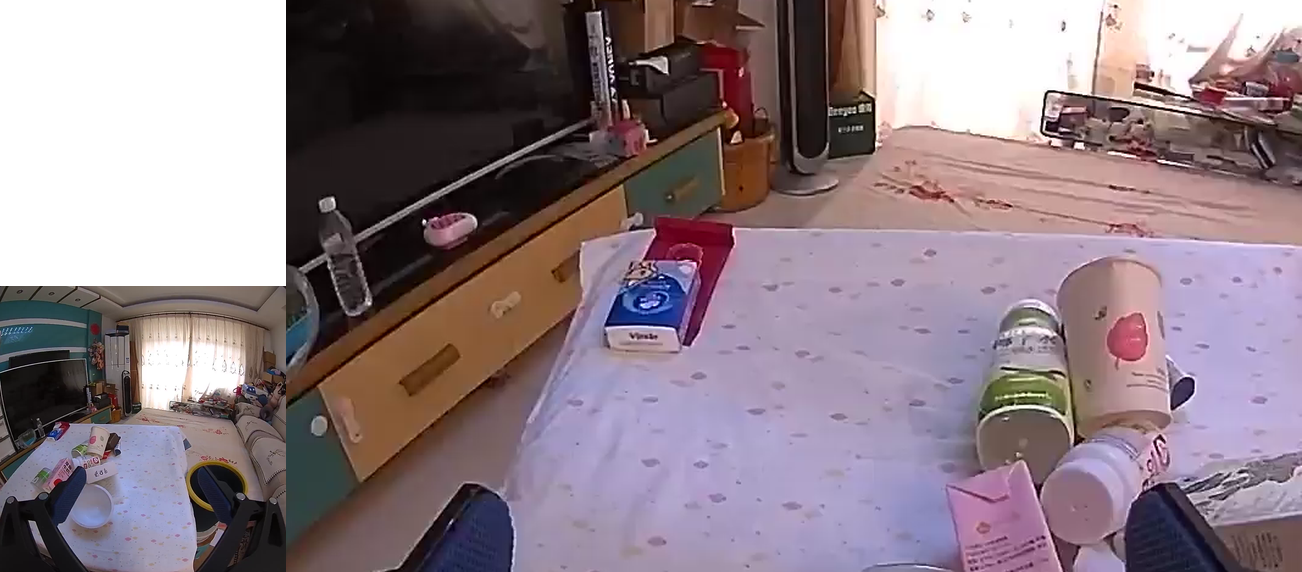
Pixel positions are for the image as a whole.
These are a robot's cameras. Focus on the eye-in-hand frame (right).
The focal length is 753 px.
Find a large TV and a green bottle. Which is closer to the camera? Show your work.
Large TV: at (327, 61), depth ≈ 130.3 cm
Green bottle: at (1022, 390), depth ≈ 37.7 cm
Comparison: 37.7 < 130.3
Answer: green bottle
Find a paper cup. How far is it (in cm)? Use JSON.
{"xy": [1114, 348], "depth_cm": 36.9}
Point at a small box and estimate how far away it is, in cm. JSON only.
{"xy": [1286, 506], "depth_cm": 25.0}
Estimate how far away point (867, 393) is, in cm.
47.5
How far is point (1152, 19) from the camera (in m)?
2.578
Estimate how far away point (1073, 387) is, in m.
0.390
